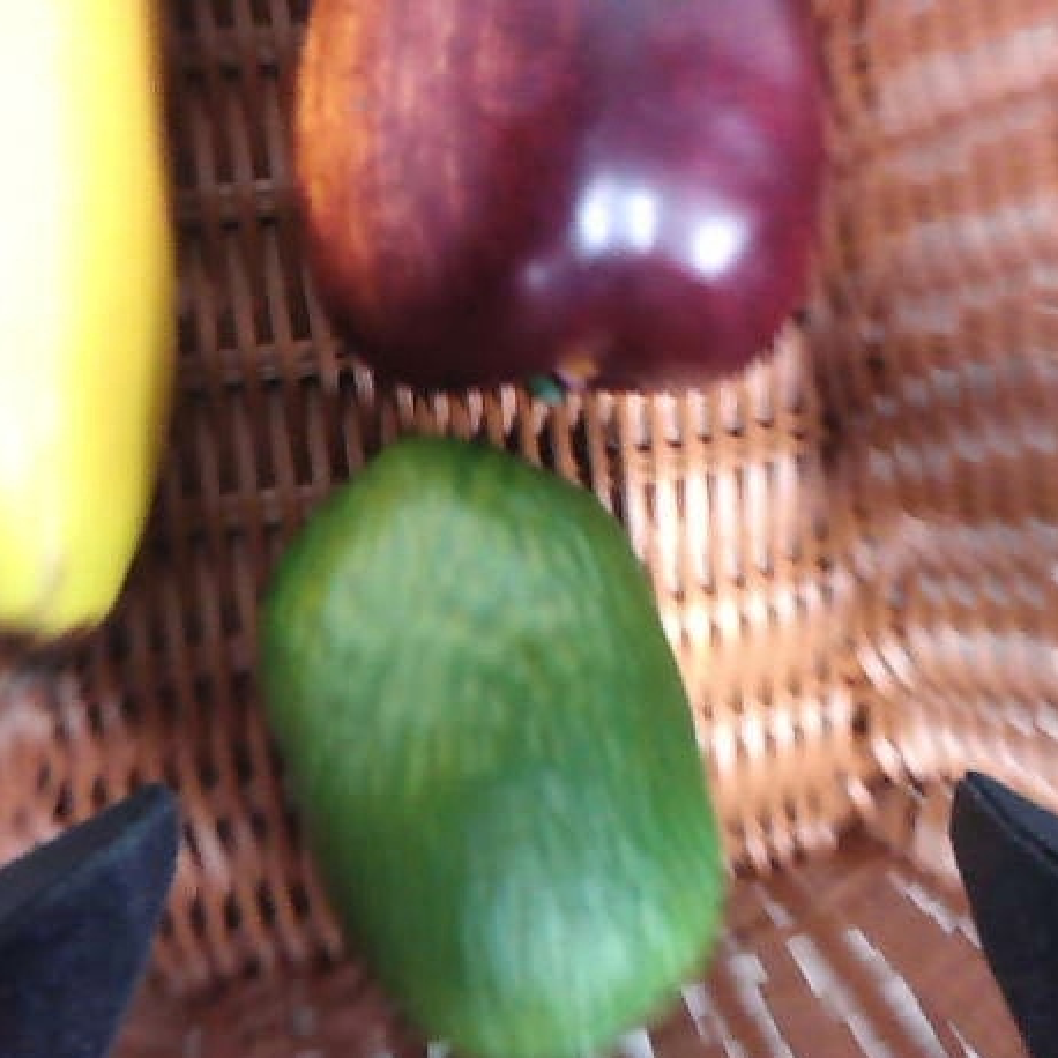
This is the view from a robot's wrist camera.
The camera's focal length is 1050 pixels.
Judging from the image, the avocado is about 3.0 inches long.
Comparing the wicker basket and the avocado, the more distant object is the wicker basket.
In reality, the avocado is 2.0 inches wide.
